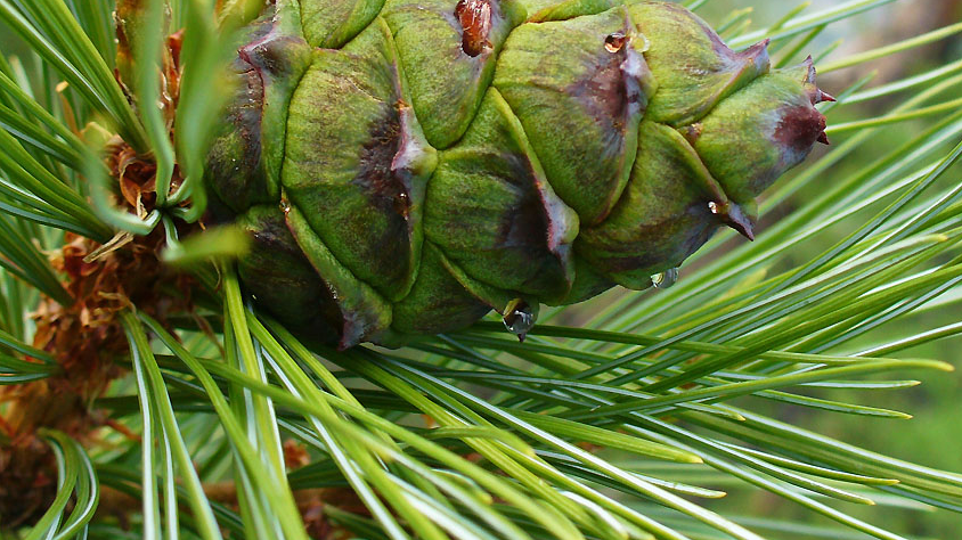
real distance the immature cone at pixel [486, 148] to pixel [594, 124]:
11 mm.
est. distance pixel [279, 206] to pixel [462, 144]:
20 mm.
pixel [462, 144] z-depth:
127 mm.
lens-to-immature cone at pixel [486, 148] distance:
125 mm.
